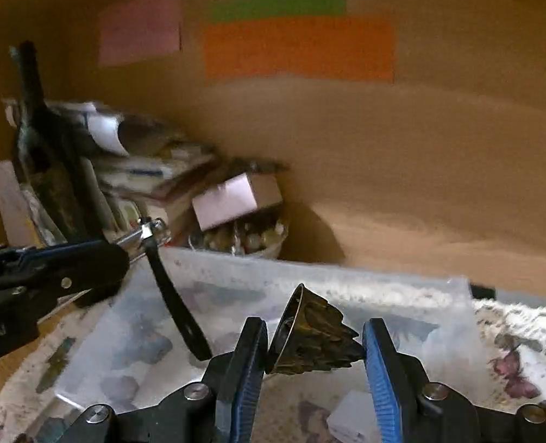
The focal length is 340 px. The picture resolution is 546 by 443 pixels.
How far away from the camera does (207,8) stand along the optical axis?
0.312m

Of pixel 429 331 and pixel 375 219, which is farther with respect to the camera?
pixel 375 219

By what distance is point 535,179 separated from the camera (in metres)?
0.260

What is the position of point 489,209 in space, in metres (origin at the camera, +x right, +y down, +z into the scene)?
(0.224, -0.016, 0.297)

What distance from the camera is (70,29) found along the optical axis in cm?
38.6

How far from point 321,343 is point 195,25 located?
359mm

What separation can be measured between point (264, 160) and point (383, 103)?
14.8 cm

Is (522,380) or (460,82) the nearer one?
(522,380)

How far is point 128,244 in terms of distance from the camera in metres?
0.166

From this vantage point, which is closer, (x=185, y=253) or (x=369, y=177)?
(x=185, y=253)

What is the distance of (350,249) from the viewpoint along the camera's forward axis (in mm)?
388

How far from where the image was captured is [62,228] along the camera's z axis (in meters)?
0.286

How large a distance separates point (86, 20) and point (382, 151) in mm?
452

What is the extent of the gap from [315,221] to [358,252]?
6.3 cm

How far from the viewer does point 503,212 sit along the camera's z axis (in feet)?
0.955

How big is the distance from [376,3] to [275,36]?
10.5cm

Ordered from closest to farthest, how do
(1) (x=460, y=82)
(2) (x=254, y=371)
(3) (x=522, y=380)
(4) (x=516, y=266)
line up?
1. (2) (x=254, y=371)
2. (3) (x=522, y=380)
3. (1) (x=460, y=82)
4. (4) (x=516, y=266)

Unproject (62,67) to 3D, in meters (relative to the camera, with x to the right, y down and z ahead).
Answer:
(-0.337, -0.245, 0.410)

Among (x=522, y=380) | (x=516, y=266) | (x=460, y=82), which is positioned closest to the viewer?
(x=522, y=380)

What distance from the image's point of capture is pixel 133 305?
31.9 cm

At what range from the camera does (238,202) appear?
32.7 centimetres

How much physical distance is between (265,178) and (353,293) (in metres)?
0.150

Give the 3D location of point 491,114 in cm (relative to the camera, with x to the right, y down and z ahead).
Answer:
(20.0, -10.6, 25.4)
